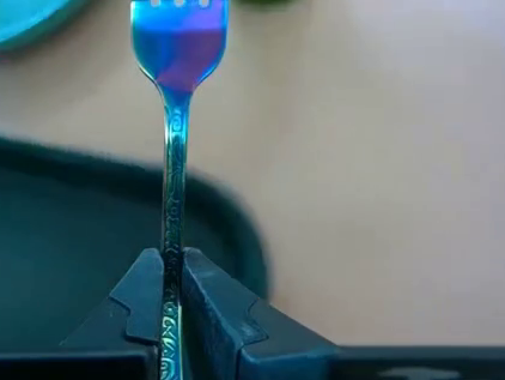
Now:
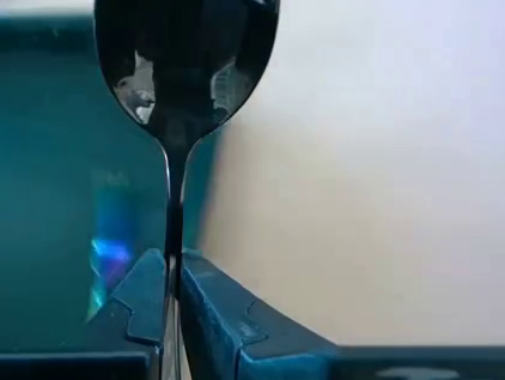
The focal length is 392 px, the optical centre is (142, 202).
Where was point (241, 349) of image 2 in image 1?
on the gripper
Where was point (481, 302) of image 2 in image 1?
out of view
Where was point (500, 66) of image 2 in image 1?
out of view
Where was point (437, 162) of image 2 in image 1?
hidden
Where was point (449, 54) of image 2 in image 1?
[500, 256]
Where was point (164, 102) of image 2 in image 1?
moved
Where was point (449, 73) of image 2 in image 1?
[501, 277]
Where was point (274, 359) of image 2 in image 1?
on the gripper
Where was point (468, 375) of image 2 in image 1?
on the gripper
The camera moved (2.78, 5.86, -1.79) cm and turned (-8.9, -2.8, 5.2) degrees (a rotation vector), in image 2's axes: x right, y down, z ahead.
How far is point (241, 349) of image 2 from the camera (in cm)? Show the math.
In image 1: it moves with the camera, so can't triangulate
Depth by eye ~ 5.8 cm
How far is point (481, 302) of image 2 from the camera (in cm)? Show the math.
In image 1: out of view, so can't triangulate
Depth by eye ~ 18.7 cm
